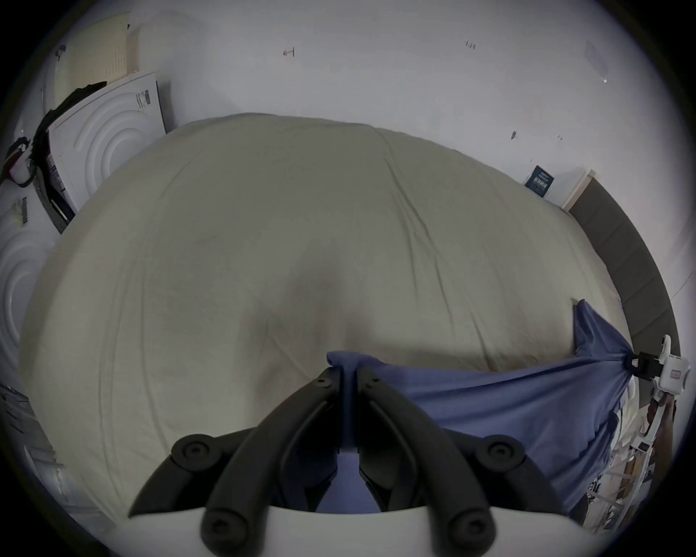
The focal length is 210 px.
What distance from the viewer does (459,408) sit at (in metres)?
0.120

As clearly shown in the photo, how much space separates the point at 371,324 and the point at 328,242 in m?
0.111

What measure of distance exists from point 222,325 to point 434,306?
0.739 feet

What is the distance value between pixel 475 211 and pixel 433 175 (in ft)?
0.429

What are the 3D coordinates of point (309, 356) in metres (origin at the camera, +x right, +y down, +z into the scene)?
(-0.035, 0.069, 0.174)

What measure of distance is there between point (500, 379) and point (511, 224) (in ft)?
1.351

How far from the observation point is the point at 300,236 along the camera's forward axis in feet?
0.804

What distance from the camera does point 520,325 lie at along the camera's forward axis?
227 mm

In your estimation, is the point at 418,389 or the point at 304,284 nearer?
the point at 418,389

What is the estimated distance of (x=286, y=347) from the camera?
0.573ft

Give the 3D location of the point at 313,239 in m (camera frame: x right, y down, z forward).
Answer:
(-0.043, -0.048, 0.245)

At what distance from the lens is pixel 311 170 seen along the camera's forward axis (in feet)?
1.101

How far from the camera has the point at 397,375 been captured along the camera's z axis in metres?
0.132

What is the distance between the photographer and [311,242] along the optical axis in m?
0.243

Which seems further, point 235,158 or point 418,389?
point 235,158

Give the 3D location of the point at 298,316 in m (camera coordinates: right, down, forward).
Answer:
(-0.048, 0.036, 0.192)

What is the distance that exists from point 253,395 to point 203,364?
56mm

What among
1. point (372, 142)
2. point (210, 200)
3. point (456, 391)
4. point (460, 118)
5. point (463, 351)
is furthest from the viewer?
point (460, 118)

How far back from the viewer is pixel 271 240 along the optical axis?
0.772 ft

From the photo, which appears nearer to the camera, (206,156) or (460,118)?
(206,156)

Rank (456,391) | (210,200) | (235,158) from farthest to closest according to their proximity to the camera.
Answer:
1. (235,158)
2. (210,200)
3. (456,391)

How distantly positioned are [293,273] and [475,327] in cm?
22.2

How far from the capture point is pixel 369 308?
0.682 feet
